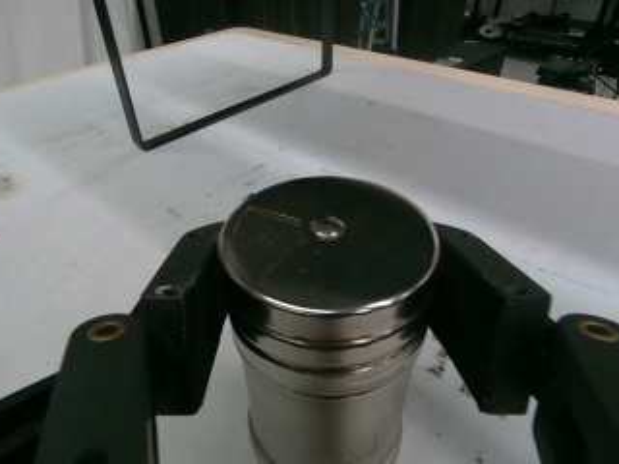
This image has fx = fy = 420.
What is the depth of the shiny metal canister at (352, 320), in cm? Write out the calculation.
Actual size ≈ 3.5 cm
Edge pixels: (233, 320), (424, 320)
Apparent size = 424 − 233 = 191 px
Depth = focal length × actual size ÷ apparent size = 420 × 3.5 ÷ 191 = 7.7 cm
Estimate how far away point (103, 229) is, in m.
0.213
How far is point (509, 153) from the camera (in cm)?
25.9
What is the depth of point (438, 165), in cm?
25.1
